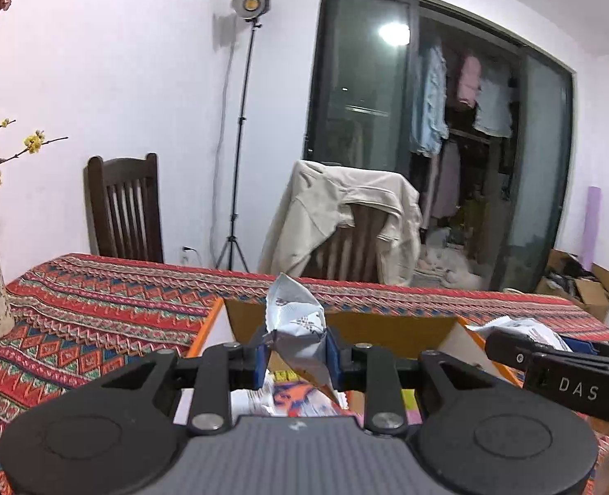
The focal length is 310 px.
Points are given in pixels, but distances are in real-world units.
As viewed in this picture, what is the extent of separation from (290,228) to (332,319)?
76.5 centimetres

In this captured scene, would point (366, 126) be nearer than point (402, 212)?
No

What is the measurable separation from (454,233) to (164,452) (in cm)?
407.5

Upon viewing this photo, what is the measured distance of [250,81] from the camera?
156.3 cm

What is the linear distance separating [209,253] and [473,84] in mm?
2527

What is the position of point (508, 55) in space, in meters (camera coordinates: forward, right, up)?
(1.888, 1.826, 1.727)

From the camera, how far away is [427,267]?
2947 millimetres

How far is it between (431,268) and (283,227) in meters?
2.27

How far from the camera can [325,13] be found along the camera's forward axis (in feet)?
5.19

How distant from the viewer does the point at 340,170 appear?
1125 millimetres

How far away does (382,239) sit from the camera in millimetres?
1143

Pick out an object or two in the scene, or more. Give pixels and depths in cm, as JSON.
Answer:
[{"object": "crumpled silver snack packet", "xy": [297, 332], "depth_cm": 13.4}, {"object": "open cardboard box", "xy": [388, 330], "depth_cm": 38.3}]

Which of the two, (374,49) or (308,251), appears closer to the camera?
(308,251)

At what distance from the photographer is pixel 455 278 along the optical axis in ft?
8.62

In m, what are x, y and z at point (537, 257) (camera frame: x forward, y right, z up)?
(2.198, 2.113, -0.075)

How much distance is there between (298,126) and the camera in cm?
175.0

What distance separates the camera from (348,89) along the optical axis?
181.6 centimetres

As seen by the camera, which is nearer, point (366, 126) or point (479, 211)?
point (366, 126)
